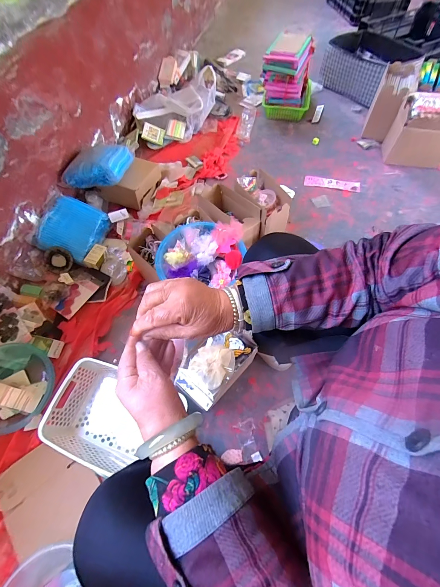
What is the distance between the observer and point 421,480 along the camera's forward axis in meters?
0.161

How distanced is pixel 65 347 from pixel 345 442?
2.769 feet

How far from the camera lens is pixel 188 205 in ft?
3.572

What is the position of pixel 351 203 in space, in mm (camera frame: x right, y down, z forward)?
(552, -378, 1103)

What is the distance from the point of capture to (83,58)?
101.1 cm

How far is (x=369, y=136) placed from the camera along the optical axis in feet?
4.303

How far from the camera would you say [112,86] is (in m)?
1.214

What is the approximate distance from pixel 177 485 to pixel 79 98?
1.321m

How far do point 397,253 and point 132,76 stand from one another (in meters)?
1.653

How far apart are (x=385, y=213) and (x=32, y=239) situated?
1.342m

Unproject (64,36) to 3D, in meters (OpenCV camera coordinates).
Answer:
(-0.539, -0.892, 0.911)

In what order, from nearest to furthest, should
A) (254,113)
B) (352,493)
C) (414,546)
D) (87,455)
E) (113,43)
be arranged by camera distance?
1. (414,546)
2. (352,493)
3. (87,455)
4. (113,43)
5. (254,113)

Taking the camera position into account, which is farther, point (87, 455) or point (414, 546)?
point (87, 455)

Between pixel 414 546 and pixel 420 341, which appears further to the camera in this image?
pixel 420 341

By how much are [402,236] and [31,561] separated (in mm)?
886

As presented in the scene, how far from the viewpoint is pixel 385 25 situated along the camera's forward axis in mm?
1673

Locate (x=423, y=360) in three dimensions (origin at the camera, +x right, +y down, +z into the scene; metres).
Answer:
(0.153, 0.050, 0.197)

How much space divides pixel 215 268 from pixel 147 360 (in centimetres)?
42.0

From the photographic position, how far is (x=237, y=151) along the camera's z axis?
4.352 feet

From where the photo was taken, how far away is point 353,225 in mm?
1051

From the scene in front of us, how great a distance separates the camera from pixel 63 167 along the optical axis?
1008mm

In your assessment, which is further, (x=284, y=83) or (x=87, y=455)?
(x=284, y=83)

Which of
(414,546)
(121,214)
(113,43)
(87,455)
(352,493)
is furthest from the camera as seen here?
(113,43)
